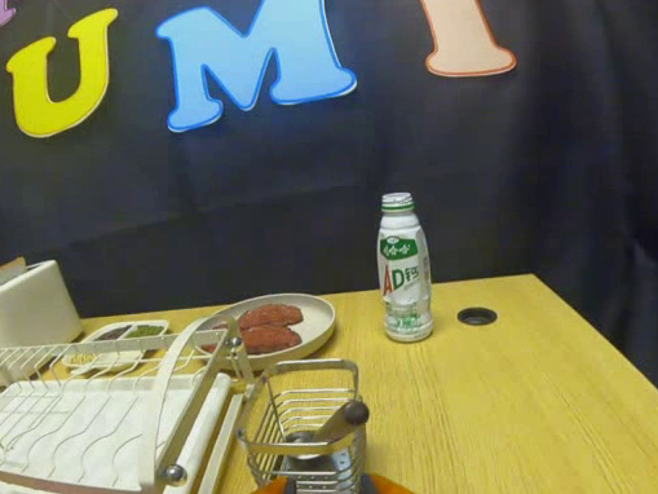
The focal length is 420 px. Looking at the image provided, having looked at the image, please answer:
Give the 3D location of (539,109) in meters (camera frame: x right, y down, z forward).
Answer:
(0.365, -0.296, 0.651)

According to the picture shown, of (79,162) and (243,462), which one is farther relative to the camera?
(79,162)

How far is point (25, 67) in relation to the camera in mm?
692

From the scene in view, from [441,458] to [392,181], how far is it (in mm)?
527

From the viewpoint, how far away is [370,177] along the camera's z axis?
0.705 metres

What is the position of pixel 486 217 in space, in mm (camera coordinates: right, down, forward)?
(272, -66, 702)

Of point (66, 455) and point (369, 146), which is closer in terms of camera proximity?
point (66, 455)

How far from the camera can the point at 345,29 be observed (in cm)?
65.0

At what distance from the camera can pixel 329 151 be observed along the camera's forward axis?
70.1 cm

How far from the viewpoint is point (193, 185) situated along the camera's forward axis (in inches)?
28.81

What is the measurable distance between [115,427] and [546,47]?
0.926 meters

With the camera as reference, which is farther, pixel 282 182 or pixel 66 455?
pixel 282 182

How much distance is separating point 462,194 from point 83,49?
2.700 feet

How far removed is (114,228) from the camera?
75.9cm

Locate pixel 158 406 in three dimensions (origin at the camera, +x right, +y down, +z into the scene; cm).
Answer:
(-10.7, 11.0, 23.1)

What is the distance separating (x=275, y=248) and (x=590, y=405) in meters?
0.570

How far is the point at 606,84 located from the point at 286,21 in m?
0.589

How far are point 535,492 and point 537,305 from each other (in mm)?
400

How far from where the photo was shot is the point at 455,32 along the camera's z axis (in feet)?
2.077

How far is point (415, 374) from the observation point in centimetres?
42.3

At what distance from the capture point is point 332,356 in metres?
0.504

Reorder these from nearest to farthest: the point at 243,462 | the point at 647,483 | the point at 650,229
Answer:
1. the point at 647,483
2. the point at 243,462
3. the point at 650,229

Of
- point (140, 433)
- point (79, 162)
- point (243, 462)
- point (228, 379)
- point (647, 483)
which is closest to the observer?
point (647, 483)
